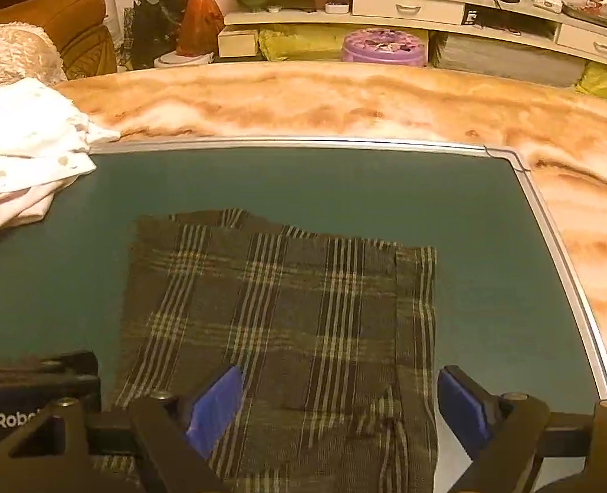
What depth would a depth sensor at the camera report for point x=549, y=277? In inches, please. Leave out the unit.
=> 12.9
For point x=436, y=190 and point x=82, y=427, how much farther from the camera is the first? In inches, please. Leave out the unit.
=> 13.2
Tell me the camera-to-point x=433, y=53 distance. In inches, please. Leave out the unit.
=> 67.6
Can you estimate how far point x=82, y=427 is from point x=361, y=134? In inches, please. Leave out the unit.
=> 18.8
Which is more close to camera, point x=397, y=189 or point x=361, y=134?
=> point x=397, y=189
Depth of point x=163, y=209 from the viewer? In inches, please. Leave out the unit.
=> 15.9
